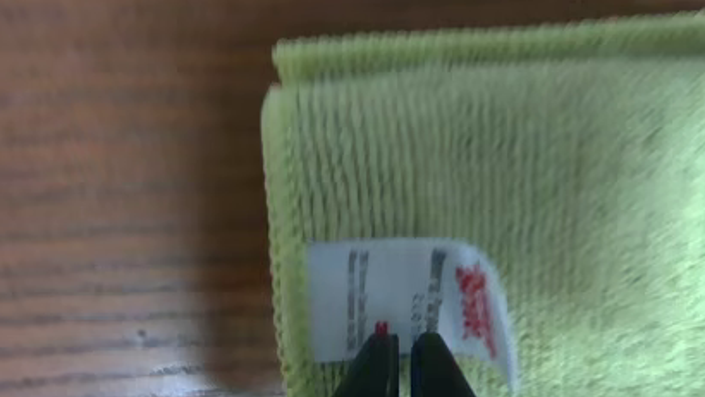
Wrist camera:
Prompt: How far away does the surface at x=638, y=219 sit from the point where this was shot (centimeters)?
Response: It's 9.1 cm away.

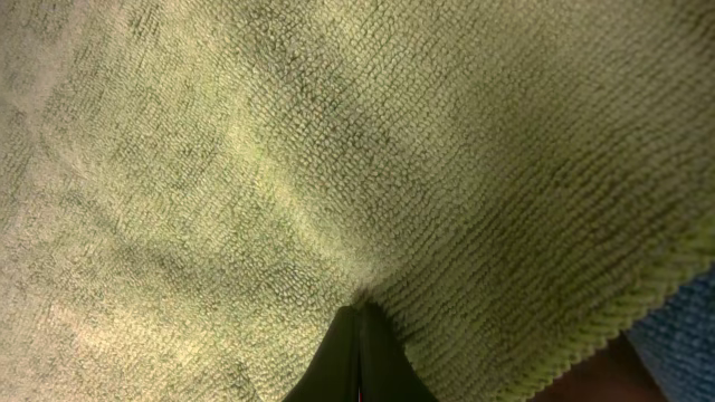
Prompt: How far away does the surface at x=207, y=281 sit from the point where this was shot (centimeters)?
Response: It's 11.2 cm away.

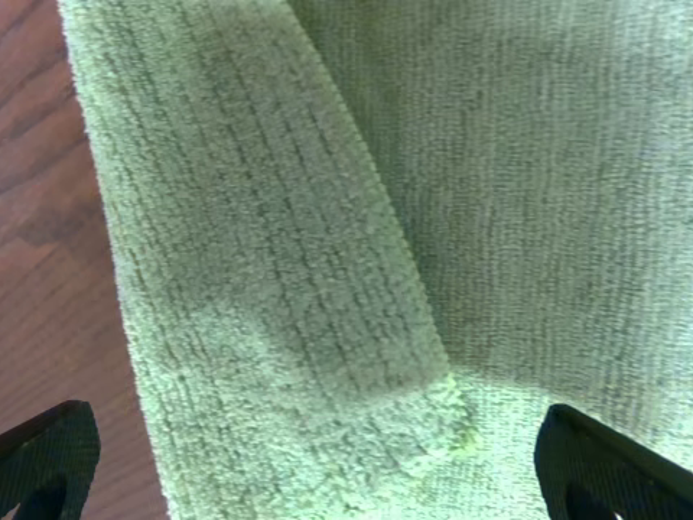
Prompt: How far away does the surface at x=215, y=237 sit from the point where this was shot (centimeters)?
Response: It's 11.8 cm away.

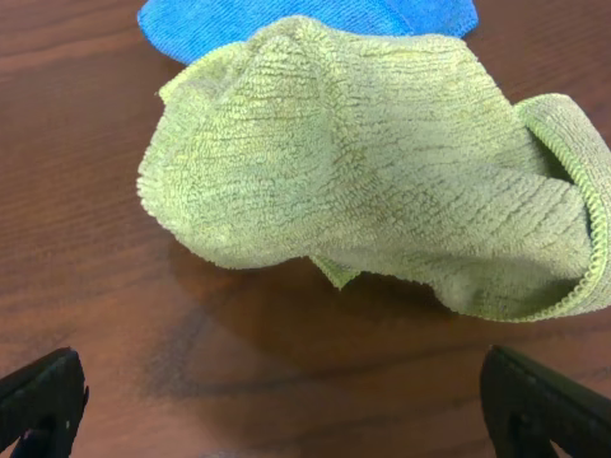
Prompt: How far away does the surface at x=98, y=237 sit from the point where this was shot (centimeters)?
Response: It's 20.3 cm away.

